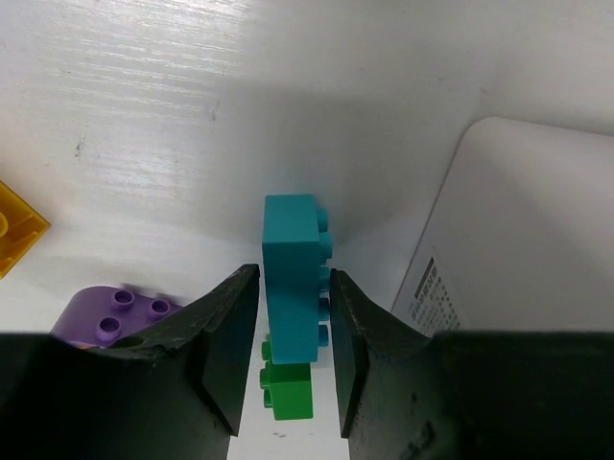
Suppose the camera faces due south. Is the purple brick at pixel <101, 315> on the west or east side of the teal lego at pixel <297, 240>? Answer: east
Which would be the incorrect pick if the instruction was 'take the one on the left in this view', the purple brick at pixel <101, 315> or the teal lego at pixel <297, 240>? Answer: the teal lego
